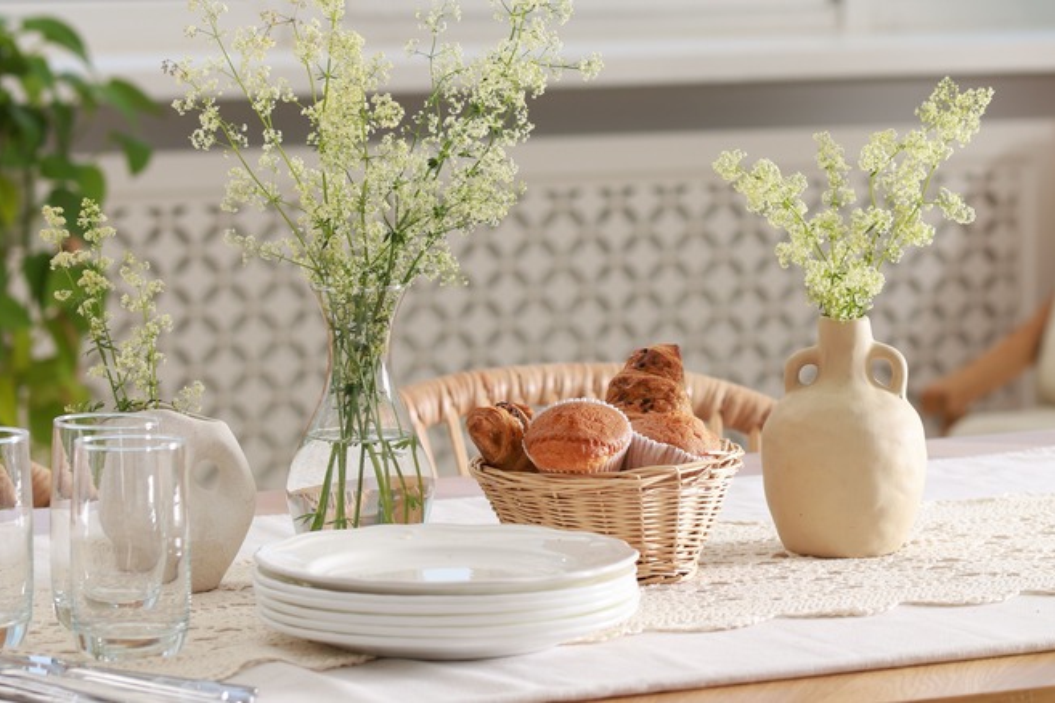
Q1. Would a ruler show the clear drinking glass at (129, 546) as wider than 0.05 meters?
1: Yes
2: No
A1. 1

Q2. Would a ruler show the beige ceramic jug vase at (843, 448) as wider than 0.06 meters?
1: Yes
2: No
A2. 1

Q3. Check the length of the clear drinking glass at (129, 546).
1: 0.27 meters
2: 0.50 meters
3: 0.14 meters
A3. 3

